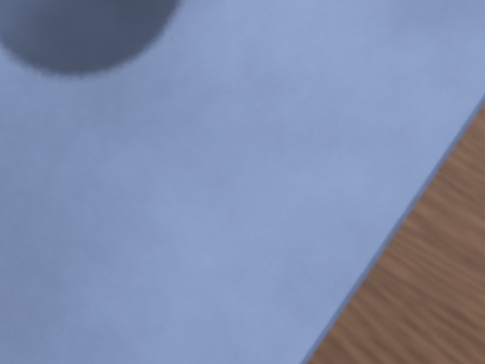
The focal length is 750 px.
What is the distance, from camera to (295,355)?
28.2 cm

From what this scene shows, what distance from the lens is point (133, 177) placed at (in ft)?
0.972

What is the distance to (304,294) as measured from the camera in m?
0.287

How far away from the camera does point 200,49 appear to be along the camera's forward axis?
0.307 meters
